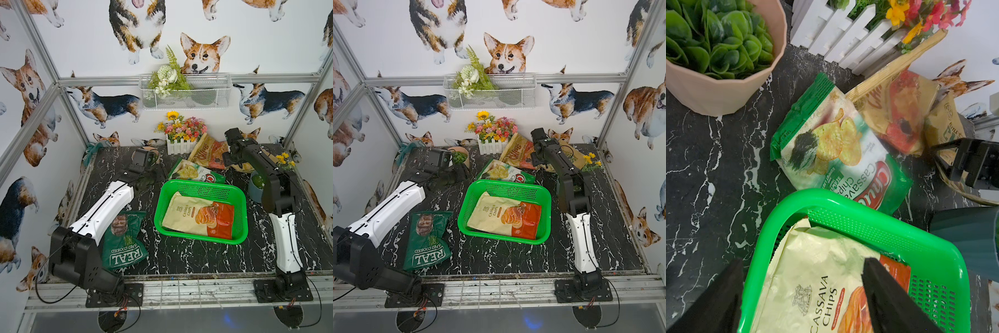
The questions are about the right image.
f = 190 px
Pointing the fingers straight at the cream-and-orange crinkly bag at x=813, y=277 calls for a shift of ten millimetres right and one hundred fifty-eight millimetres down.
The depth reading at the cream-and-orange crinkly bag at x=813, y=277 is two hundred fifty-six millimetres.
